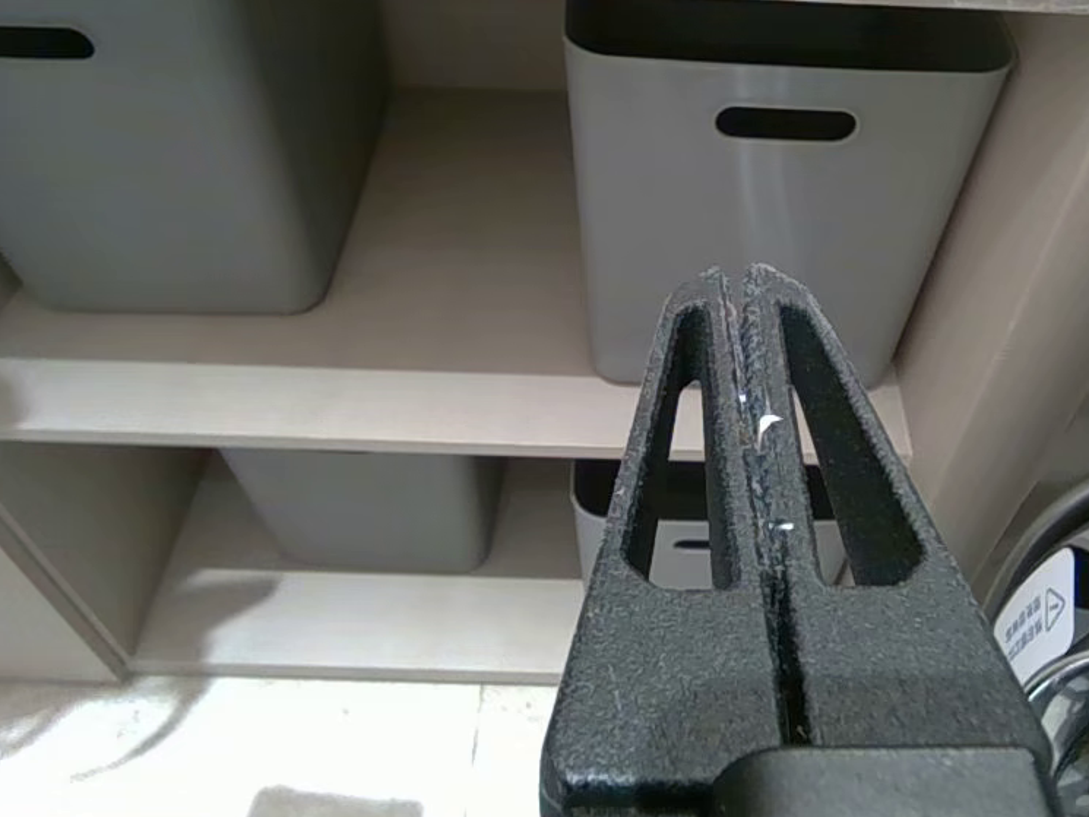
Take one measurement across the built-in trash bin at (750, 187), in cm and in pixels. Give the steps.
Real span ≈ 23.1 cm
Edge pixels: (578, 187), (958, 189)
Span in pixels = √((958 - 578)² + (189 - 187)²) = 380 px
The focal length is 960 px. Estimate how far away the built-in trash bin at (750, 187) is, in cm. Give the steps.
Depth = focal length · real span / span in pixels = 960 · 23.1 / 380 = 58.4 cm
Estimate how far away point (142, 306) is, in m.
0.754
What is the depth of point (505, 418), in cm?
71.6
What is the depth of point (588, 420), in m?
0.719
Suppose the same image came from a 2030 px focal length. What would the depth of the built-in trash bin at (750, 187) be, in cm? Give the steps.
Depth = focal length · real span / span in pixels = 2030 · 23.1 / 380 = 123.4 cm
